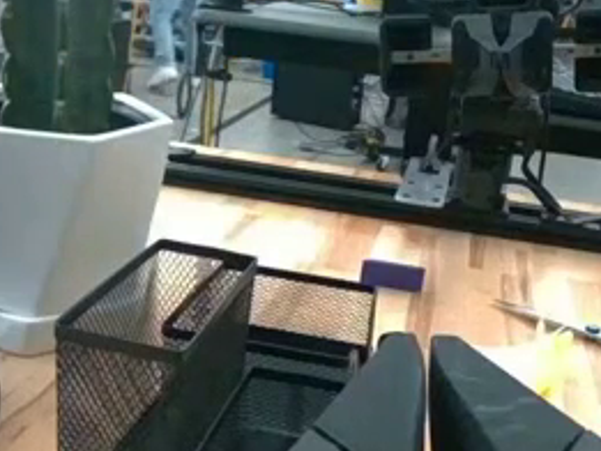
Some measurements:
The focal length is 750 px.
1. Pixel x=56, y=284 is how far from pixel x=42, y=311?
(A) 1.9 cm
(B) 3.2 cm
(A)
2. how far is it pixel x=586, y=245 to pixel x=420, y=31
(A) 56.1 cm
(B) 189.9 cm
(C) 103.2 cm
(D) 30.5 cm
(D)
3. Give me the depth of pixel x=148, y=136.
(A) 23.4 cm
(B) 67.7 cm
(C) 47.5 cm
(D) 33.4 cm
(C)
4. how far away is pixel x=42, y=311 from the camera in this shot
(A) 46.9 cm
(B) 93.4 cm
(C) 23.5 cm
(A)
5. From the camera, how far is pixel x=420, y=31?
(A) 60.8 cm
(B) 30.9 cm
(A)
6. how far away is pixel x=586, y=245 from the camera in this shot
(A) 135.1 cm
(B) 75.4 cm
(B)
